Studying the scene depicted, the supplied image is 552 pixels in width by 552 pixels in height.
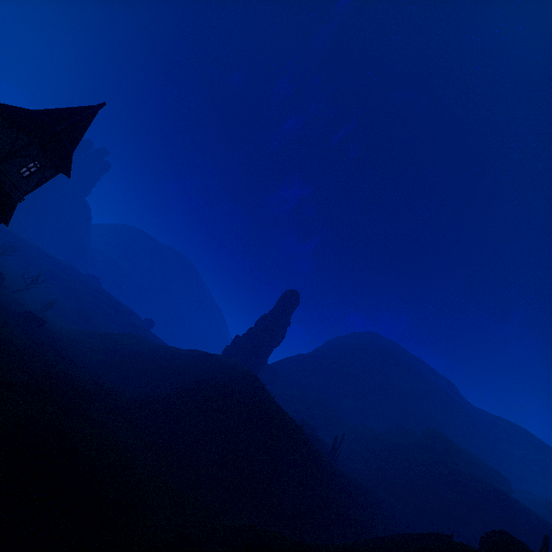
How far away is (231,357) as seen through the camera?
207ft

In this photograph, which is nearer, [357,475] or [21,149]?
[21,149]

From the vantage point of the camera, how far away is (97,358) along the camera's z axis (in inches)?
1916

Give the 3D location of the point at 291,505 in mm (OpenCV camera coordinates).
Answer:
(1574, 22668, 27219)

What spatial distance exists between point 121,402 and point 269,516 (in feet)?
71.6

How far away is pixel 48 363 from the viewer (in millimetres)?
30016

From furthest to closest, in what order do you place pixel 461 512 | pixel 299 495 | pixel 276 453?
pixel 461 512 > pixel 276 453 > pixel 299 495

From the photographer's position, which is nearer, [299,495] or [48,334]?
[299,495]

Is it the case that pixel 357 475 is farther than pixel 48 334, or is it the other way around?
pixel 357 475

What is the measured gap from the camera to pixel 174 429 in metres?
31.6

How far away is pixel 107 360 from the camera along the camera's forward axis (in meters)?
49.6

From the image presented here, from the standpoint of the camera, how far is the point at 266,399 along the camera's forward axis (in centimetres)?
3925

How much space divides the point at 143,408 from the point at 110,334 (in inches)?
1370

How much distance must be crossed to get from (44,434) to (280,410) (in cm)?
2816

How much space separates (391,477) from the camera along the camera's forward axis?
157ft

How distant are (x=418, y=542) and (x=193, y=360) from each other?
45006 mm

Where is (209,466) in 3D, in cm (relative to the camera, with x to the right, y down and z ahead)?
(-674, 1918, 2783)

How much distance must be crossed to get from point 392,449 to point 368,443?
15.8ft

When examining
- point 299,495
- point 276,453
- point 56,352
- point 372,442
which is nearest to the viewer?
point 299,495

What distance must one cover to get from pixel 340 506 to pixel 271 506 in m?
10.8

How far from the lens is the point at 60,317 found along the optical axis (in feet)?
228

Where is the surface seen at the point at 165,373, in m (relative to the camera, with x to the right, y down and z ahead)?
(-19.29, 17.04, 48.03)

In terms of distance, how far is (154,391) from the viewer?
4256cm
